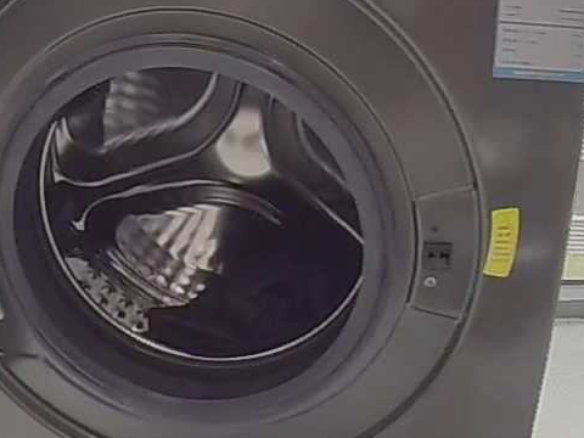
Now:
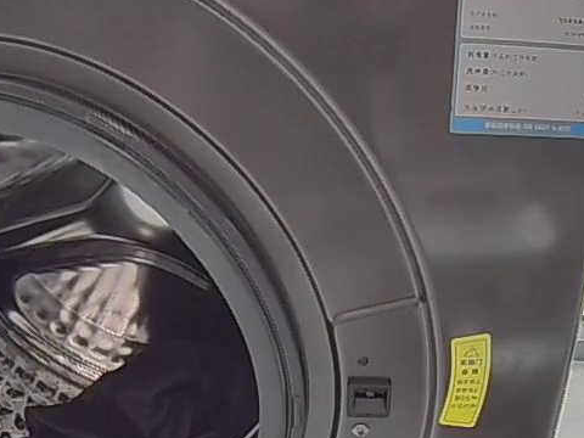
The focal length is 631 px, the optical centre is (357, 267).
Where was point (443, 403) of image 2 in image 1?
[486, 259]
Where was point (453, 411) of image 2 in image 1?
[492, 265]
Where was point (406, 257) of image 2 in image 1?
[464, 157]
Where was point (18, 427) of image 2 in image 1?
[137, 325]
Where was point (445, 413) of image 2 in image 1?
[487, 266]
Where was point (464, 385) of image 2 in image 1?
[500, 244]
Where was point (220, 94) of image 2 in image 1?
[353, 52]
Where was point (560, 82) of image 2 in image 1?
[557, 47]
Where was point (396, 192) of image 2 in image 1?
[459, 114]
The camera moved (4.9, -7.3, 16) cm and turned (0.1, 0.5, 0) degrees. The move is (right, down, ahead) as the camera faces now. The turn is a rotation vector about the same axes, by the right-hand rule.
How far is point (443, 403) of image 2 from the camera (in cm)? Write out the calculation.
In image 1: (486, 259)
Lens distortion: small
With the camera's turn undone = (486, 259) rotated by (-0.1, -0.5, 0) degrees = (480, 260)
Disparity in y = 260 − 403 = -143 px
Pixels from centre = 260 − 267 = -7 px
Depth = (focal length × move down − pixels from centre × move ahead) / disparity = (631 × (-7.3) − (-7) × 16) / (-143) = (-4606.3 − (-112)) / (-143) = -4494.3 / (-143) = 31.4 cm
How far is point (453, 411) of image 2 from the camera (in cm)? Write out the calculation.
In image 1: (492, 265)
Lens distortion: small
With the camera's turn undone = (492, 265) rotated by (-0.1, -0.5, 0) degrees = (486, 266)
Disparity in y = 266 − 411 = -145 px
Pixels from centre = 266 − 267 = -1 px
Depth = (focal length × move down − pixels from centre × move ahead) / disparity = (631 × (-7.3) − (-1) × 16) / (-145) = (-4606.3 − (-16)) / (-145) = -4590.3 / (-145) = 31.7 cm
